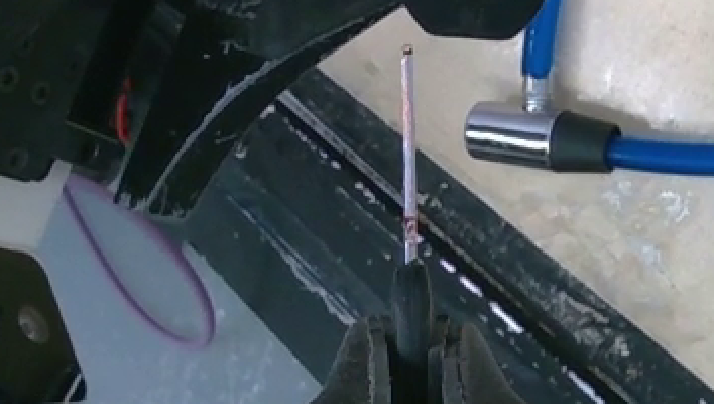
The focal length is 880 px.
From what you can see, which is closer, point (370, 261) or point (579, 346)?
point (579, 346)

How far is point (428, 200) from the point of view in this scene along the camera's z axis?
0.407m

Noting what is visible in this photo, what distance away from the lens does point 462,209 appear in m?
0.396

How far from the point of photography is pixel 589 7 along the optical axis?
0.334 meters

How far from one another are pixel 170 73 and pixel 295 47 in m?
0.034

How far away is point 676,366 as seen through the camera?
0.344 metres

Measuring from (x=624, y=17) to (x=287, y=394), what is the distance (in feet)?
0.927

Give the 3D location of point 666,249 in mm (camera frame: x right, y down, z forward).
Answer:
(121, 19, 335)

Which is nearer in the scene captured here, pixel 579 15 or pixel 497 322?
pixel 579 15

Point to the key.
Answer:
(410,184)

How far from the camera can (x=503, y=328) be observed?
0.392m

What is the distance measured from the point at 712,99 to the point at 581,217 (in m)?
0.075

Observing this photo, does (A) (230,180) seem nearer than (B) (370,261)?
No

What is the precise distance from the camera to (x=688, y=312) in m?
0.335

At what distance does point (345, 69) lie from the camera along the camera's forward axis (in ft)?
1.407

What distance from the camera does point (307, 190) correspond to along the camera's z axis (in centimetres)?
45.7

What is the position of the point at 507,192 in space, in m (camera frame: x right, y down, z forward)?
(0.066, -0.004, 0.380)
